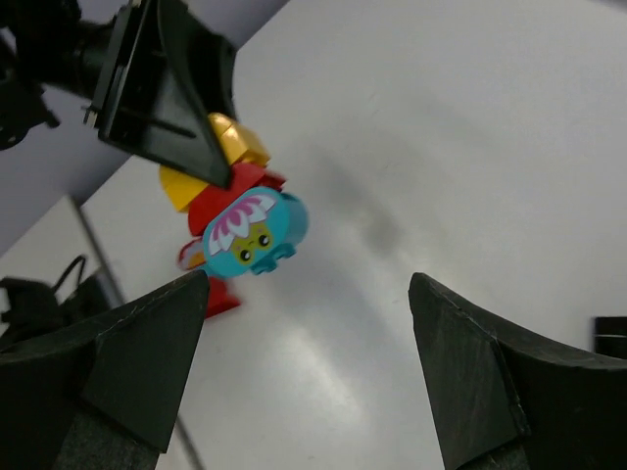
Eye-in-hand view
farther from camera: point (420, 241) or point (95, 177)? I'd go with point (95, 177).
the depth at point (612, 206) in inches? Maybe 14.7 in.
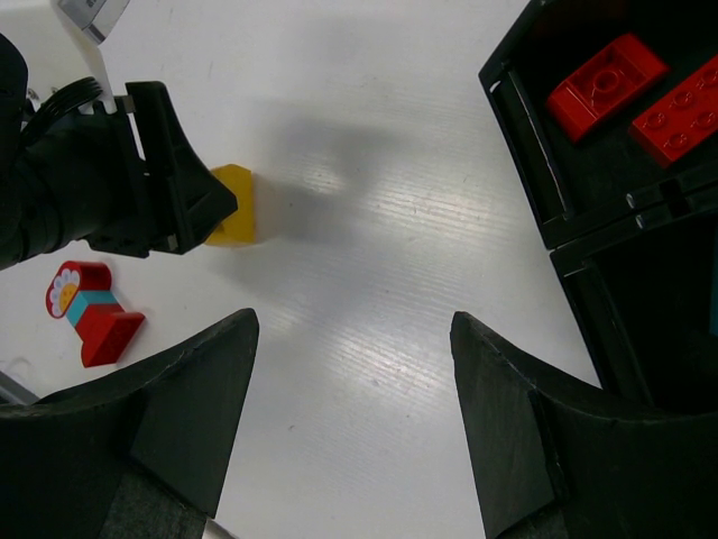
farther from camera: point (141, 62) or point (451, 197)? I'd go with point (141, 62).
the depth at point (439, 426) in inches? Maybe 11.9 in.
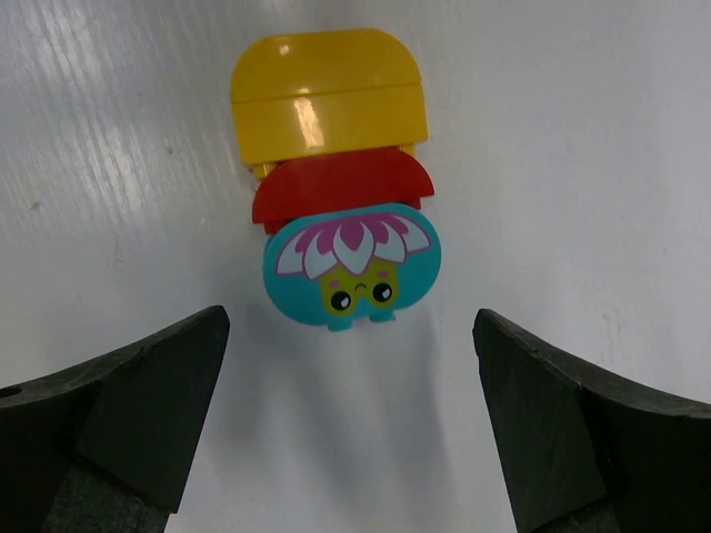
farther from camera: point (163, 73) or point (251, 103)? I'd go with point (163, 73).
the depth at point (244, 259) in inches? Maybe 6.7 in.
